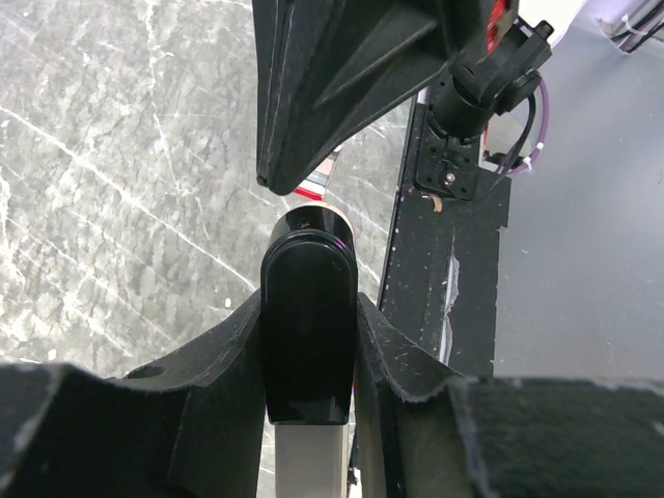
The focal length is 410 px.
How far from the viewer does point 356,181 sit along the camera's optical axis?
431 mm

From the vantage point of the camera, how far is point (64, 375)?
0.04 meters

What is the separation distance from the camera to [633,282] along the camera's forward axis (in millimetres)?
447

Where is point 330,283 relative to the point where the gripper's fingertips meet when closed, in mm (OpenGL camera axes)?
(6, 9, 38)

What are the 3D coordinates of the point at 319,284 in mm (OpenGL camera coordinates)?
(-3, -9, -111)

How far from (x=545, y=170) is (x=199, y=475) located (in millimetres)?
513

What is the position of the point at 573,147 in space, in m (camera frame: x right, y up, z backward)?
(0.303, 0.130, -0.502)

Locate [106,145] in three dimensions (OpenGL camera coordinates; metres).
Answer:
(-0.219, 0.103, -0.394)

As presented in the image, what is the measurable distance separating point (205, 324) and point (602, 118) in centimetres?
55.5

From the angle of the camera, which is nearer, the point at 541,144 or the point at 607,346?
the point at 607,346

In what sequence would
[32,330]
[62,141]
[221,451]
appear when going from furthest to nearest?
[62,141], [32,330], [221,451]

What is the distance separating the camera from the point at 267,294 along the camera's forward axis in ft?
0.37

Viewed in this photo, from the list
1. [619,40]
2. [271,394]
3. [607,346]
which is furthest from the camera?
[619,40]

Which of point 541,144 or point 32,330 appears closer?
point 32,330

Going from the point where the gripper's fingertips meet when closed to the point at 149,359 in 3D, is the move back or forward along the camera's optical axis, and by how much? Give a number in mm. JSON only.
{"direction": "forward", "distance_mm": 184}

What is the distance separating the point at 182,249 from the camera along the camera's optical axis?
37.1 cm

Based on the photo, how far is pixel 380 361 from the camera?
85 millimetres

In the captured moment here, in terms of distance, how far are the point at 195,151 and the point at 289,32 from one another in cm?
32.3

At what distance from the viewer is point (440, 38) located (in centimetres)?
13.1

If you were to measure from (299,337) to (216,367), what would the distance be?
3.9 cm

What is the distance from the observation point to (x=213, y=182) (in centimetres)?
40.0

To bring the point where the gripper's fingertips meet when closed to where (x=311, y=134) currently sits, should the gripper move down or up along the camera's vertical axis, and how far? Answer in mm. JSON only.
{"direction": "up", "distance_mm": 57}

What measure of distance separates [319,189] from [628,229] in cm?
36.9

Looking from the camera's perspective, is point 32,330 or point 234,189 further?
point 234,189

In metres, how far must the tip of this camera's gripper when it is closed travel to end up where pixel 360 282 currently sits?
0.24

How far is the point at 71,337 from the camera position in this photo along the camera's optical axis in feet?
1.08

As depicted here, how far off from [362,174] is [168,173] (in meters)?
0.20
